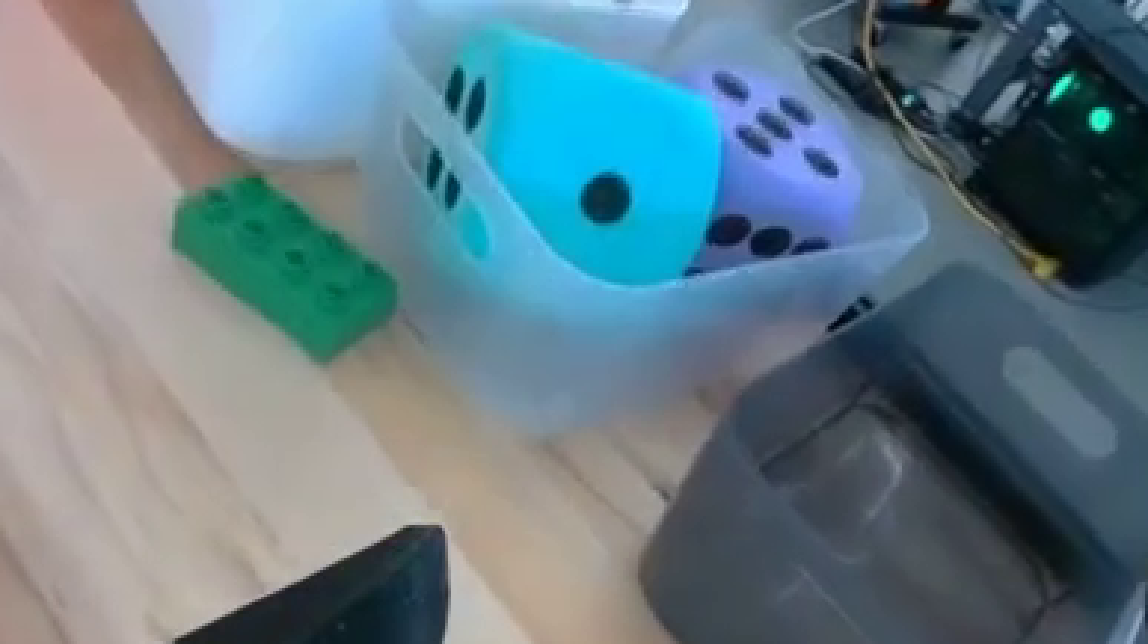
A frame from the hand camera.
Would the green brick seen at x=247, y=235 be in the half of this photo touching the neighbouring image if the neighbour went on the right?
=> No.
In a right-to-left scan of the image, is the grey bin seen at x=932, y=497 met after or before the midpoint?
=> Before.
Suppose I rotate this shot 90° counterclockwise to make it portrait. Will the green brick seen at x=247, y=235 sit lower or higher in the frame than the teal die seen at x=597, y=138?
=> Lower.
